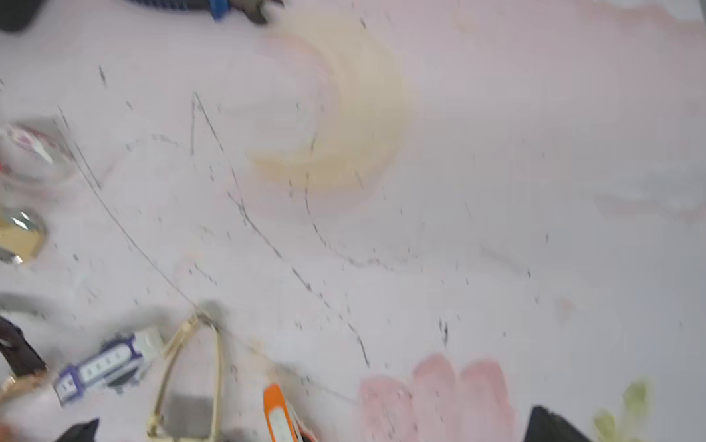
[request] Tell me the distance between the camera and the surface at (432,36).
A) 22in
B) 15in
[reply] B
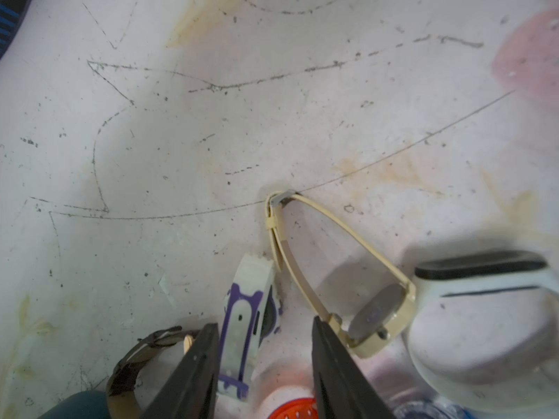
[request] Tell me the distance between the camera and the surface at (404,118).
A) 9in
B) 15in
C) 3in
D) 5in
[reply] D
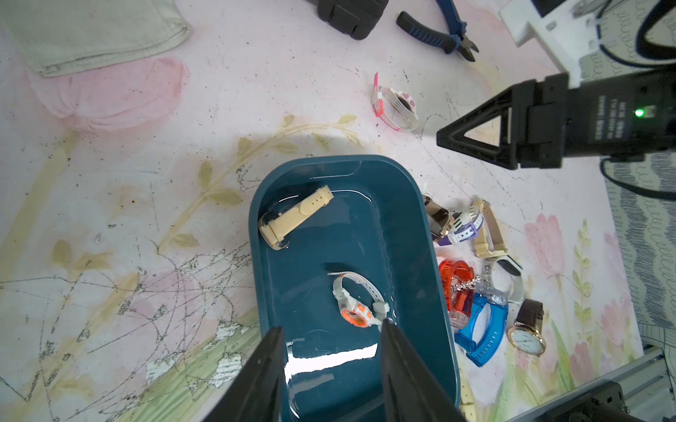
[request] Tell me the distance between the camera and the storage box near (348,240).
A) 10in
B) 5in
[reply] A
